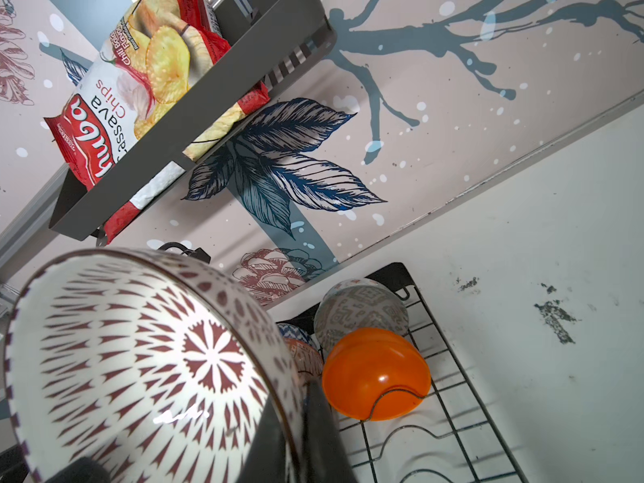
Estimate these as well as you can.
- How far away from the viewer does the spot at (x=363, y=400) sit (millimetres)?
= 313
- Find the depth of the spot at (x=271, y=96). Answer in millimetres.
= 264
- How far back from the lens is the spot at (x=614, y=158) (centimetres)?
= 39.3
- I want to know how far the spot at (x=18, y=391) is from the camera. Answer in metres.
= 0.091
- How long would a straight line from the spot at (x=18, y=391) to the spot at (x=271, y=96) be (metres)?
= 0.263
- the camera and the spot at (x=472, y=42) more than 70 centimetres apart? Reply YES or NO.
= NO
